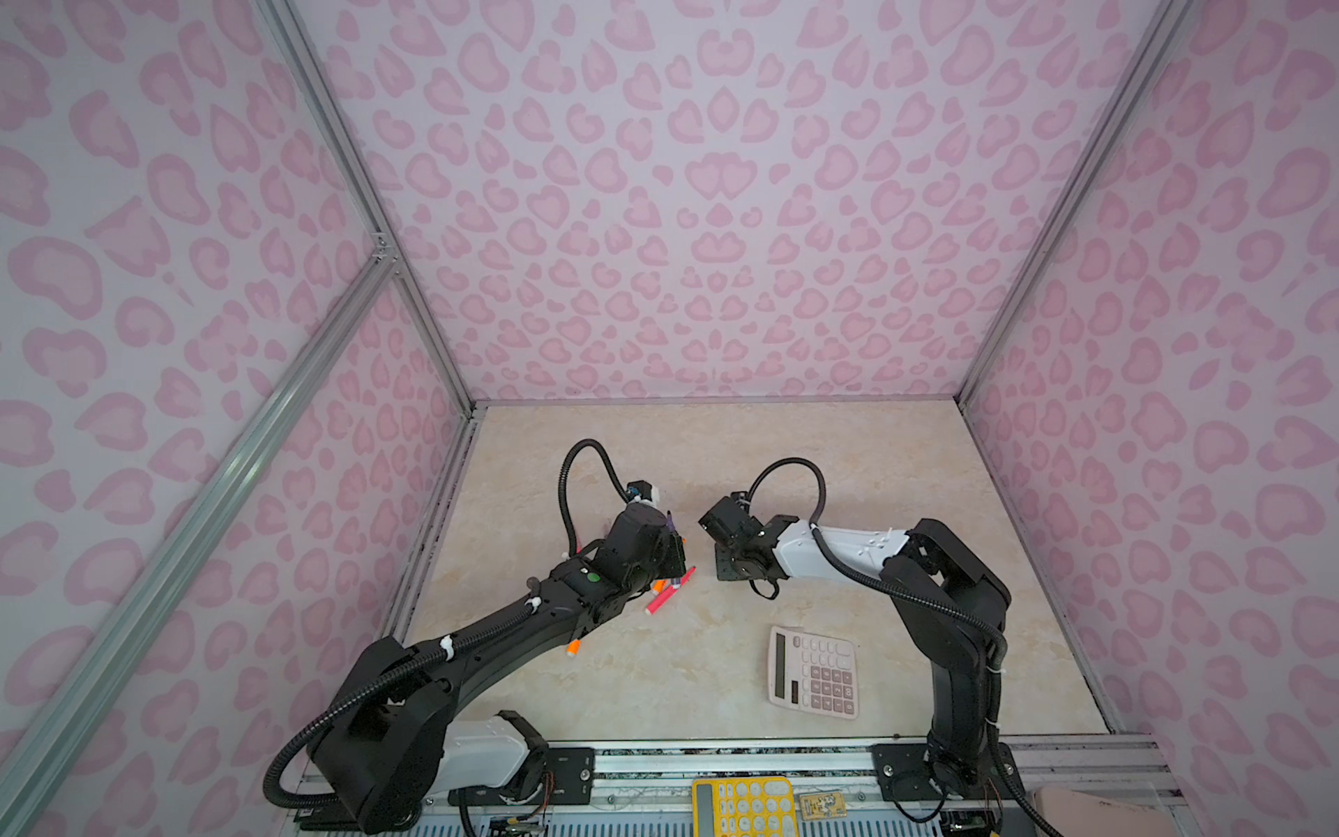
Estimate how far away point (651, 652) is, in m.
0.867
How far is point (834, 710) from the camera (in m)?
0.795
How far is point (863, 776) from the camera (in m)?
0.759
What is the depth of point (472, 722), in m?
0.587
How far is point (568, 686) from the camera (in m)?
0.834
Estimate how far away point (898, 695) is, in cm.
82.1
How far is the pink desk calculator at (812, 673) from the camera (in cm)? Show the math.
Endpoints: (767, 665), (857, 681)
Physical size ≈ 14.7 cm
Size in pixels = sqrt((857 - 767)^2 + (681 - 665)^2) = 91 px
Focal length ≈ 520 px
Distance from the camera = focal length * physical size / size in pixels = 520 * 14.7 / 91 = 84.0 cm
